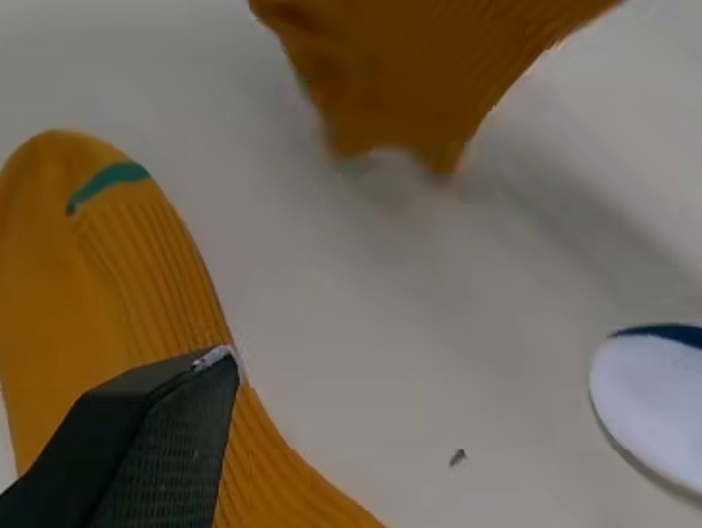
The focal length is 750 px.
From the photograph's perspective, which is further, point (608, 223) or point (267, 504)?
point (608, 223)

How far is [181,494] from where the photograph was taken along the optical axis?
0.275 feet

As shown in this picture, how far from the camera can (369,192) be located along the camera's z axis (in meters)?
0.28

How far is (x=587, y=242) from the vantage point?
0.26 m

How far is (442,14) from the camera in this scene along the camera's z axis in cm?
21.7

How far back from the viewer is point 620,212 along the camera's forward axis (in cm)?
27.1

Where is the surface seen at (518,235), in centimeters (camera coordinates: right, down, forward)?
(6.0, -1.0, 26.3)

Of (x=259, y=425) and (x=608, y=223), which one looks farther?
(x=608, y=223)

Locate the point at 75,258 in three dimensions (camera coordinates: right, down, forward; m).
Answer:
(-0.086, -0.002, 0.247)

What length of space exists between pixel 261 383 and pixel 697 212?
172 millimetres

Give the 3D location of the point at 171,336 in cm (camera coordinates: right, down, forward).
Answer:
(-5.2, 2.2, 22.9)

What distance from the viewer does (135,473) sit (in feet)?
0.24

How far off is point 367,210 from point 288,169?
0.04 m

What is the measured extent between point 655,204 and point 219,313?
163mm

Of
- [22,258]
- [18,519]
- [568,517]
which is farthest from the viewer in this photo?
[22,258]

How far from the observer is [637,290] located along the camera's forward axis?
0.25 meters

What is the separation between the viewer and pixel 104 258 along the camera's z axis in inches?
9.64

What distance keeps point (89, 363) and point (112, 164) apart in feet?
0.26

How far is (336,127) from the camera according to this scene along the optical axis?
28.3cm

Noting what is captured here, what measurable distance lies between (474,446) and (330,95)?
137 millimetres

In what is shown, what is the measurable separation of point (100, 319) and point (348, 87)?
11.2 cm

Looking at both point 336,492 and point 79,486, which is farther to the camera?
point 336,492

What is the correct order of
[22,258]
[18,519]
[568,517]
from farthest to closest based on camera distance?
[22,258], [568,517], [18,519]
